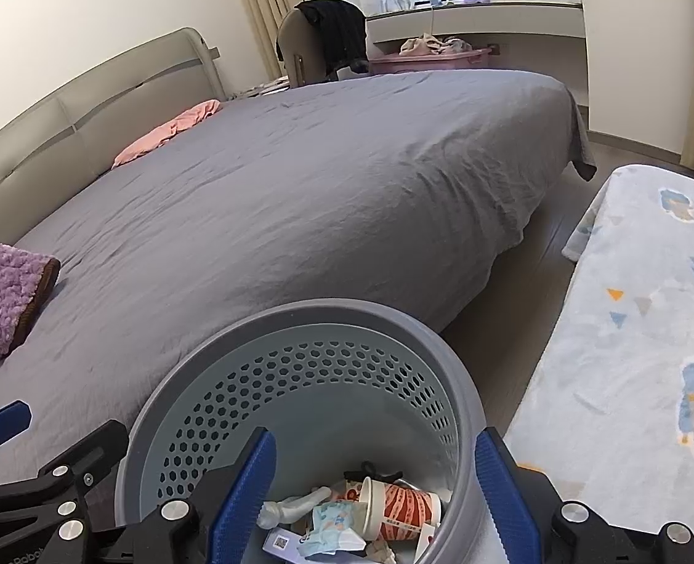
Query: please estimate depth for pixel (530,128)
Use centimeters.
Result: 70.2 cm
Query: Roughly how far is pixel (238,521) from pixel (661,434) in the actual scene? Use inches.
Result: 9.3 in
